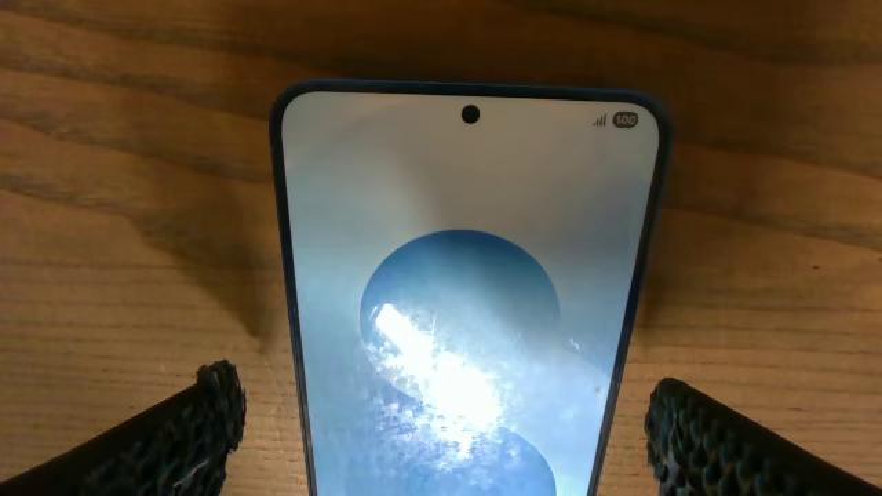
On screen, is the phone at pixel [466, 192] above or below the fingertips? above
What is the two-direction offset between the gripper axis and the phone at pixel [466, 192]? right by 0.005 metres / up by 0.043 metres
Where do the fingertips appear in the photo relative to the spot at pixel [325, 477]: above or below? above
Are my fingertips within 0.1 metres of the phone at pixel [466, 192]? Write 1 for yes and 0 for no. 1
